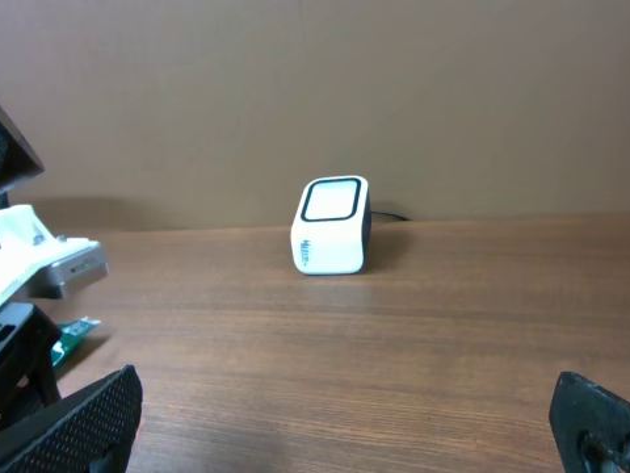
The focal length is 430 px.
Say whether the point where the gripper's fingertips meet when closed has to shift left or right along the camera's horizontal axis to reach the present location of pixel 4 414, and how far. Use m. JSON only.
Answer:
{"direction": "left", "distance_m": 0.160}

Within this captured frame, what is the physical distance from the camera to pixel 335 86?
58.6cm

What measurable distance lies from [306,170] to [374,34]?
8.46 inches

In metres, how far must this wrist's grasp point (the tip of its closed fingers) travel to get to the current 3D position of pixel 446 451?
0.234

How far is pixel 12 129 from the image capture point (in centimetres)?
19.3

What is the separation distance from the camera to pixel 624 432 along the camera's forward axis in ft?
0.220

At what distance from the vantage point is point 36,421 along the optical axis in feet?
0.234

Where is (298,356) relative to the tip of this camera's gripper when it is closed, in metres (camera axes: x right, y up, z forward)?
(-0.022, -0.079, 0.309)

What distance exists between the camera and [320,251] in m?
0.520

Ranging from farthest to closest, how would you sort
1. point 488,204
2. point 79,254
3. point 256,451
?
point 488,204 → point 256,451 → point 79,254

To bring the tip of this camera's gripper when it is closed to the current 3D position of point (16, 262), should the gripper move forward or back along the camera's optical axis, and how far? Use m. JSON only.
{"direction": "forward", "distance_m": 0.163}

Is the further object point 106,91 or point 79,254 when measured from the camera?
point 106,91

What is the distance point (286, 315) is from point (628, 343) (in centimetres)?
32.2

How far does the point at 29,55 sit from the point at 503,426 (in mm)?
847

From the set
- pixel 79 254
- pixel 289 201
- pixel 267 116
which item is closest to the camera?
pixel 79 254

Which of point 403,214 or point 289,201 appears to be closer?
point 403,214

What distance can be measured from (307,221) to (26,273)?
1.063ft

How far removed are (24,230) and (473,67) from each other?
496mm

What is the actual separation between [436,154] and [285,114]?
0.225 meters

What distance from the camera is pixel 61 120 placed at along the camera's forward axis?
0.757 meters

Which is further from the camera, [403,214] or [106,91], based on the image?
[106,91]

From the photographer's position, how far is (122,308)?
555 mm

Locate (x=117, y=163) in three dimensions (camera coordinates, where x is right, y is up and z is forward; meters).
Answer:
(-0.341, 0.127, 0.762)

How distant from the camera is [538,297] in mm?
411

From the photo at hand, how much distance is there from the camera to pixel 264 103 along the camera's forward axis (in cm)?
62.9

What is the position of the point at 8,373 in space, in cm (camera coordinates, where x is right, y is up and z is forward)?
(-14.7, -6.6, 21.5)

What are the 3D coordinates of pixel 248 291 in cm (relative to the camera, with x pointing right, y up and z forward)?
(-8.1, -6.7, 53.6)
